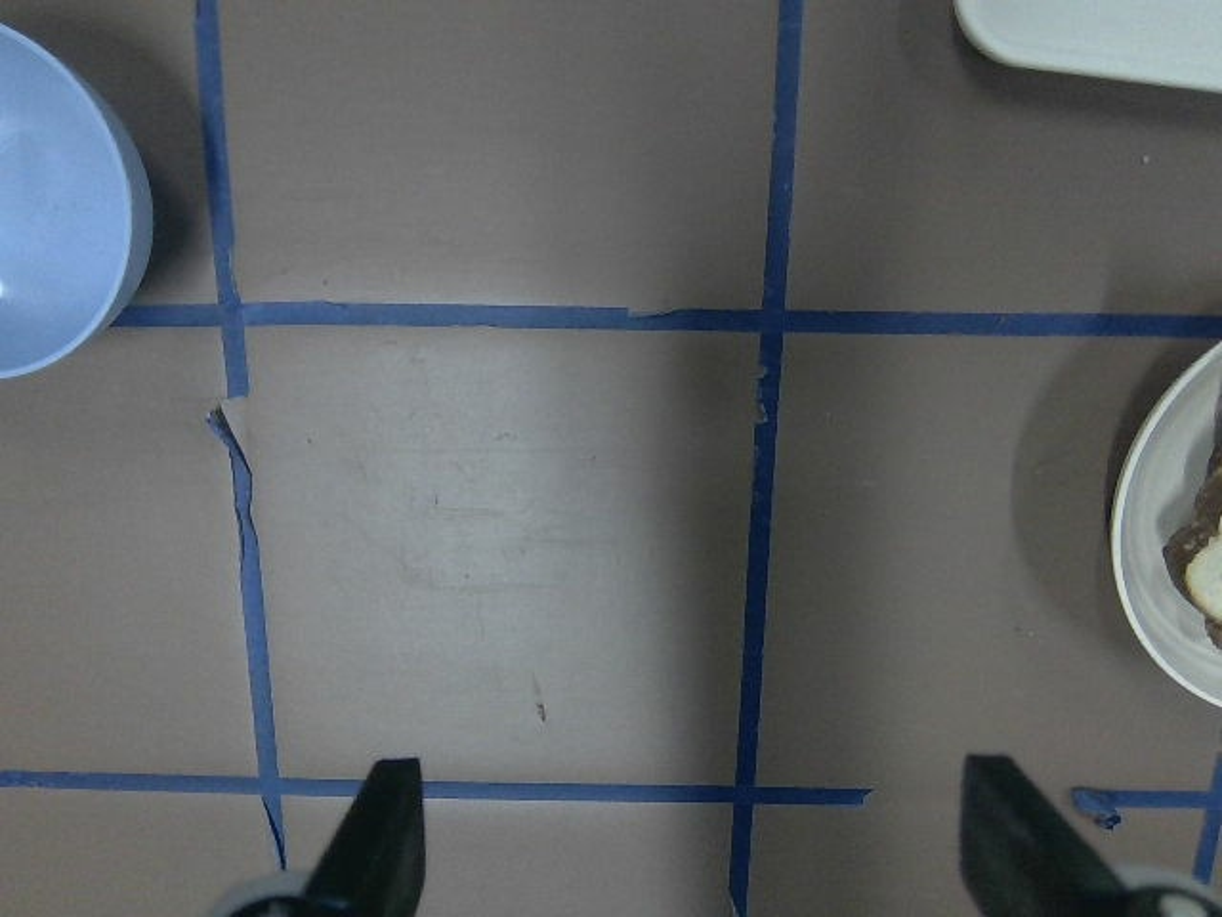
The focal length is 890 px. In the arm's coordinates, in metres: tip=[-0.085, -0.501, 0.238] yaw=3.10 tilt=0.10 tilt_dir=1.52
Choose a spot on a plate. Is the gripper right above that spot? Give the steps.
Plate: at (1169, 457)
Spot straight below the gripper: (646, 467)
Offset right in the picture ≈ 0.238 m
Offset up in the picture ≈ 0.002 m
Picture right, in the arm's axes = (cos(yaw), sin(yaw)) = (cos(3.10), sin(3.10)) = (-0.999, 0.042)
Picture up, in the arm's axes = (-sin(yaw), cos(yaw)) = (-0.042, -0.999)
Move = offset right × picture right + offset up × picture up = 0.238 × (-0.999, 0.042) + 0.002 × (-0.042, -0.999) = (-0.238, 0.008) m
Target = tip + move = (-0.085, -0.501) + (-0.238, 0.008) = (-0.323, -0.493) m
Distance to move = √((-0.238)² + 0.008²) = 0.238 m
Lined up (within 0.02 m)? 0.238 ≥ 0.02, so no
